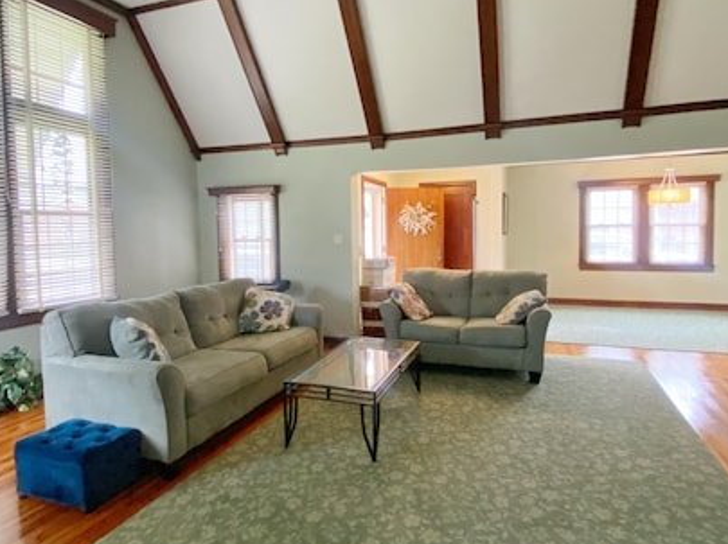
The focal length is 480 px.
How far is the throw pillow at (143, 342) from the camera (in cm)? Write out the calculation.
Endpoints: (110, 341), (165, 346)
True size ≈ 34.9 cm
Size in pixels = sqrt((165 - 110)^2 + (346 - 341)^2) = 55 px
Depth = focal length * true size / size in pixels = 480 * 34.9 / 55 = 304.6 cm
